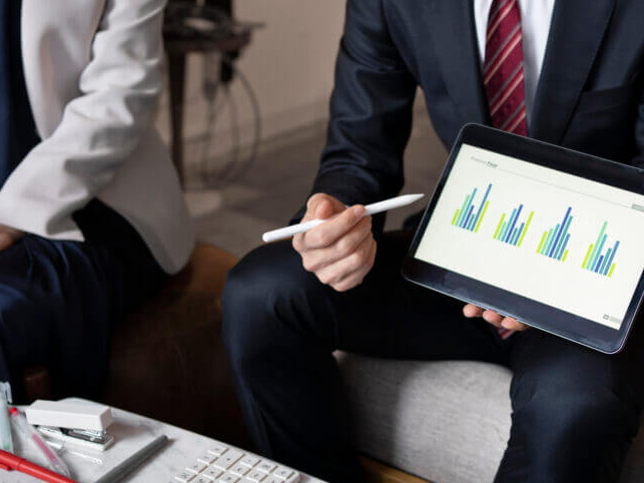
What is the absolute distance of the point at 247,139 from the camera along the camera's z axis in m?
3.56

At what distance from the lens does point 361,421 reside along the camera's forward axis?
133 cm

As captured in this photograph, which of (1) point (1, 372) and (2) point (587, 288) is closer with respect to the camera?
(2) point (587, 288)

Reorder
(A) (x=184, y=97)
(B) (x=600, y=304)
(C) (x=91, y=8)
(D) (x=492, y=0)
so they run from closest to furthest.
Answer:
1. (B) (x=600, y=304)
2. (D) (x=492, y=0)
3. (C) (x=91, y=8)
4. (A) (x=184, y=97)

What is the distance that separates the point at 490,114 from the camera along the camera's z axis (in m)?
1.26

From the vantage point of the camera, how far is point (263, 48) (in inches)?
140

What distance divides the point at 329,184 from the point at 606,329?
1.52 feet

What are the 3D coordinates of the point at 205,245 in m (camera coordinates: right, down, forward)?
(-0.23, 0.01, 1.78)

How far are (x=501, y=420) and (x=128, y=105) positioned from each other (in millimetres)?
796

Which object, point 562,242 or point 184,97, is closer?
point 562,242

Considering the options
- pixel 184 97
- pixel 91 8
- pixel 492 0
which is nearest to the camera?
pixel 492 0

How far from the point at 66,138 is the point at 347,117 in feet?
1.50

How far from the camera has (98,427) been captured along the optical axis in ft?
3.20

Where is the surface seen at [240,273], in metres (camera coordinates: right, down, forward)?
(-0.11, 0.04, 1.23)

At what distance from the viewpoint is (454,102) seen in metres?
1.26

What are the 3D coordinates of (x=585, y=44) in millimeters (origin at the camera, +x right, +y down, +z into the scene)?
(347, -259, 1155)

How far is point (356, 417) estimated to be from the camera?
1.33 meters

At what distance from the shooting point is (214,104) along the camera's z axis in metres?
3.45

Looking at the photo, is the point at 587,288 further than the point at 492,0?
No

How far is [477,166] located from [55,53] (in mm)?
746

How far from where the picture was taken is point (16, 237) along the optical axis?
1.41 metres

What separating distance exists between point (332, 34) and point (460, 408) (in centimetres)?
295

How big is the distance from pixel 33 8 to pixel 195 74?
1.86 metres
